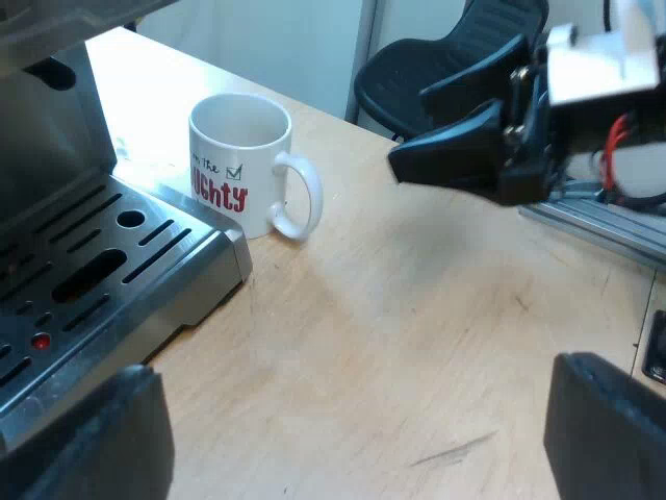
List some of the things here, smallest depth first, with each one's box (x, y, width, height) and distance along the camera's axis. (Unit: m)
silver espresso machine: [0, 0, 252, 455]; 0.415 m
white mug: [189, 94, 134, 147]; 0.470 m
black chair: [355, 0, 193, 140]; 1.170 m

